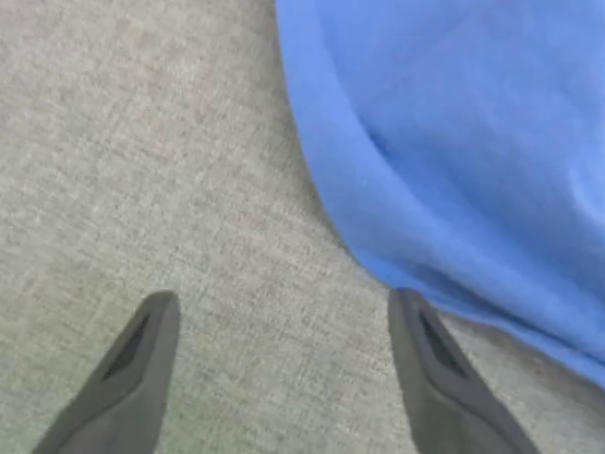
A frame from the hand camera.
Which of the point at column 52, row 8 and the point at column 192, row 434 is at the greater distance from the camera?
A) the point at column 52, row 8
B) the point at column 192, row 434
A
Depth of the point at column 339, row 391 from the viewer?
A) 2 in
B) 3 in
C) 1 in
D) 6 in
D
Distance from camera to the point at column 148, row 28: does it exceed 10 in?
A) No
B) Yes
A
